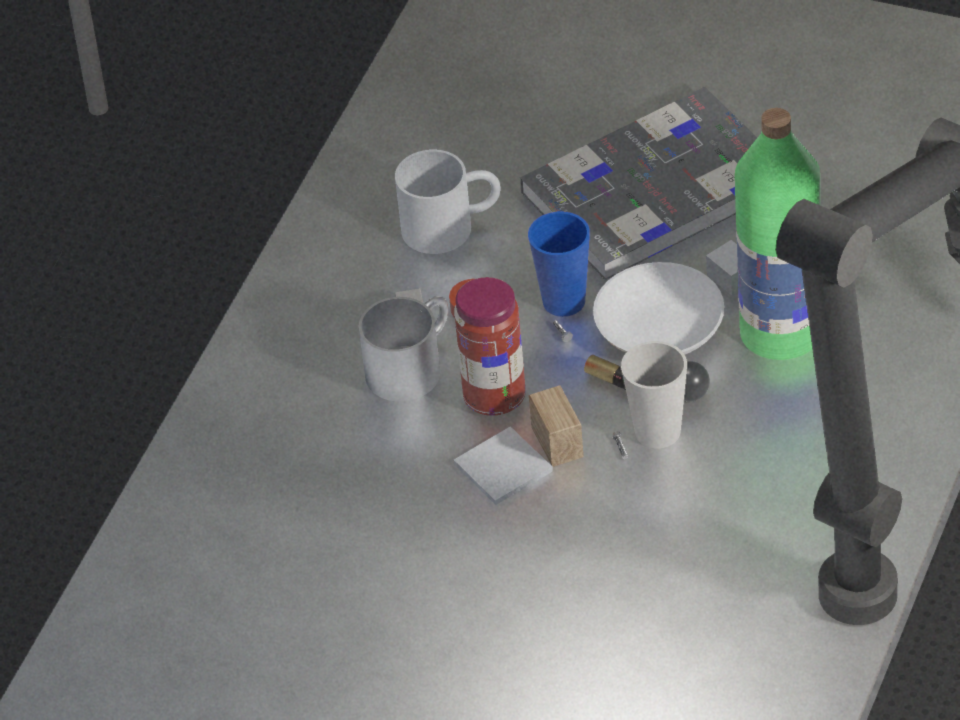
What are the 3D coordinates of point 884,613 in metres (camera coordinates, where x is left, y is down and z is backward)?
(-0.404, 0.253, -4.083)

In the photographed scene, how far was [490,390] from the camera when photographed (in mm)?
4283

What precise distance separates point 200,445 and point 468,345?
1.022ft

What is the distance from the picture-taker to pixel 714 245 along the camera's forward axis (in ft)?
14.668

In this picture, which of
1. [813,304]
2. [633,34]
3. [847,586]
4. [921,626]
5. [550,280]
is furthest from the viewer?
[921,626]

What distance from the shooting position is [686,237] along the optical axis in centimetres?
448.1

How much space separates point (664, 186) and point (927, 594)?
0.895 metres

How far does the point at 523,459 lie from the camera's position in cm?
426.3

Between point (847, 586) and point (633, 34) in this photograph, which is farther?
point (633, 34)

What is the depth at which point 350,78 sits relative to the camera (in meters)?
5.905

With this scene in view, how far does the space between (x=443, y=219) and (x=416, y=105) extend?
0.811 feet

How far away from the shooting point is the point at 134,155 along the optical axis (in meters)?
5.824

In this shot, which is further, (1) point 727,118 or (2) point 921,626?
(2) point 921,626

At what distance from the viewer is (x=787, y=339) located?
4323 millimetres

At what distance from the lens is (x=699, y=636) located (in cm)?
409.2

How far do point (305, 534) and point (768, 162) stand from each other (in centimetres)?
61.1

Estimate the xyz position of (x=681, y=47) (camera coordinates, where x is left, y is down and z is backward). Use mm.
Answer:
(-231, -359, -4696)
